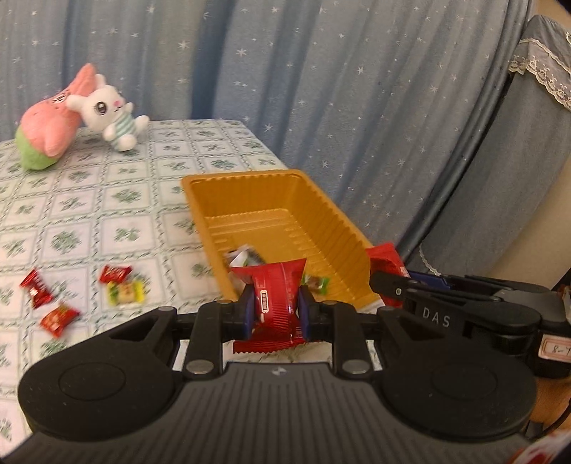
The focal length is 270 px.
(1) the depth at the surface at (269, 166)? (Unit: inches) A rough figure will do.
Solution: 23 in
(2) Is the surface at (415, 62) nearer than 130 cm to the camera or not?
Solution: Yes
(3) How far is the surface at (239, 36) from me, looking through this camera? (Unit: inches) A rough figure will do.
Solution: 25 in
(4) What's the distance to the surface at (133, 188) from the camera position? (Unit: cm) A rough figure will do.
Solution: 41 cm
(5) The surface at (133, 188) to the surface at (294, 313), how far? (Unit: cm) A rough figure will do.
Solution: 40 cm
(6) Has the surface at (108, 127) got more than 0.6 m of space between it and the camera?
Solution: No
